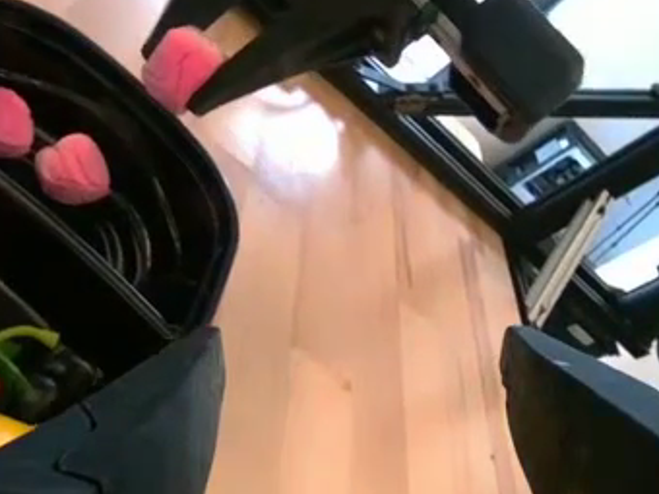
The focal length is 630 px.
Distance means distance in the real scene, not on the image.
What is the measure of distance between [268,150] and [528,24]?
24.6 centimetres

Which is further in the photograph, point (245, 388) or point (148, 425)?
point (245, 388)

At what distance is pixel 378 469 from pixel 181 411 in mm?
280

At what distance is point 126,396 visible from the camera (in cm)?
7.5

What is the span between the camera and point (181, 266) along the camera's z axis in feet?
0.926

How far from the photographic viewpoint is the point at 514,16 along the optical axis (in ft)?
0.673

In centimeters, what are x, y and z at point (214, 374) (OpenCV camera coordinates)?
(-1.9, 2.1, 10.2)

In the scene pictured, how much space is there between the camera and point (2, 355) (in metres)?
0.185

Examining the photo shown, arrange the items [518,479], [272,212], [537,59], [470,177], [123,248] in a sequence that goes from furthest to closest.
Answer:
[470,177]
[518,479]
[272,212]
[123,248]
[537,59]

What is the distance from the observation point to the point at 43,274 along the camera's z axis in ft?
0.749

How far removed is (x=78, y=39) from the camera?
0.855 feet

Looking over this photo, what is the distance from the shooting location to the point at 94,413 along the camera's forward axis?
0.230 feet

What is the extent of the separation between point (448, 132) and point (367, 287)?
0.275 m

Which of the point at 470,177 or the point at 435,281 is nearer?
the point at 435,281

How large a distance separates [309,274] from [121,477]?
0.323 m

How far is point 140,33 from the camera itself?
380 mm

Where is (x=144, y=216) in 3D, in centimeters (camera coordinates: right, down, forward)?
(-8.9, -1.5, 29.5)

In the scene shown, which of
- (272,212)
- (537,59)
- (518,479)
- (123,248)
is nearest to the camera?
(537,59)

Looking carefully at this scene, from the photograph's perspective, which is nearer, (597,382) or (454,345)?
(597,382)

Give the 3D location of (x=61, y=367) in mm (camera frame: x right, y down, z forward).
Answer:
(-91, 41, 207)

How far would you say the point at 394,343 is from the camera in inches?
16.62

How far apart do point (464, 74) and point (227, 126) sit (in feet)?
0.701

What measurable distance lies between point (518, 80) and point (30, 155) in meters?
0.198
